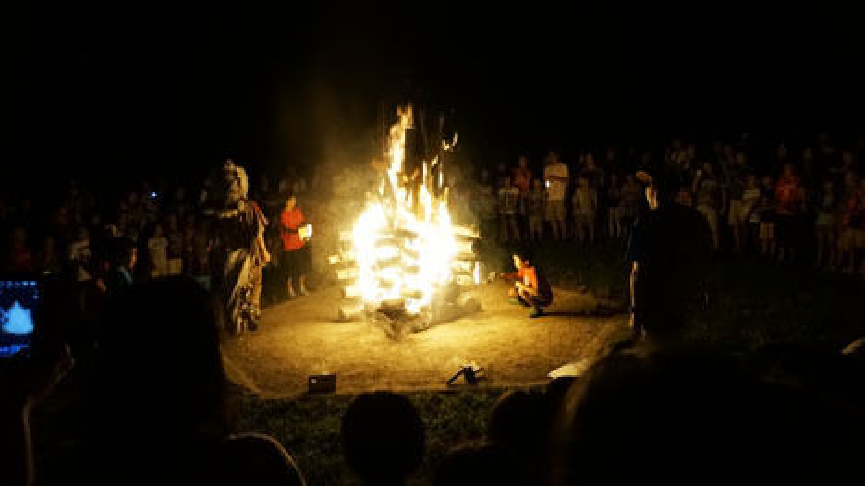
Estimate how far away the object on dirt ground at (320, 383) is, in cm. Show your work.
Edge pixels: (307, 384), (337, 383)
Physical size ≈ 34.2 cm
Size in the image = √((337 − 307)² + (384 − 383)²) = 30 px
Focal length ≈ 670 px
Depth = focal length × physical size ÷ size in the image = 670 × 34.2 ÷ 30 = 763.8 cm
